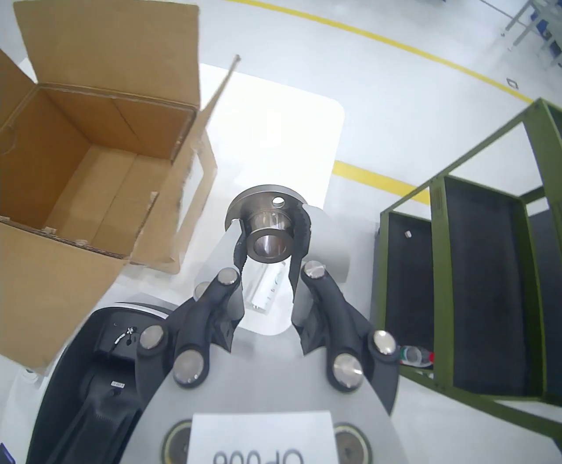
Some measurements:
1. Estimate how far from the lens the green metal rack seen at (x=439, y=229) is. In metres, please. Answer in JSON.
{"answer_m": 0.655}
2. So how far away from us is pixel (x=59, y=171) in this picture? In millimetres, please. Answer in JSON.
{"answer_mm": 416}
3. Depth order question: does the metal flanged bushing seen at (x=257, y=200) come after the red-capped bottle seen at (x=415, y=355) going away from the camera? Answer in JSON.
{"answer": false}
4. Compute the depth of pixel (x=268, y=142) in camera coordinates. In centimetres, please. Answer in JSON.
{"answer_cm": 50.1}
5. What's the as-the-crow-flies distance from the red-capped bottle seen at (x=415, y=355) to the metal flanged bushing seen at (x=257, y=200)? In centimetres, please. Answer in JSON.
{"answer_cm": 95.4}
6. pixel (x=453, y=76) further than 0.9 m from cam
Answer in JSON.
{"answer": true}
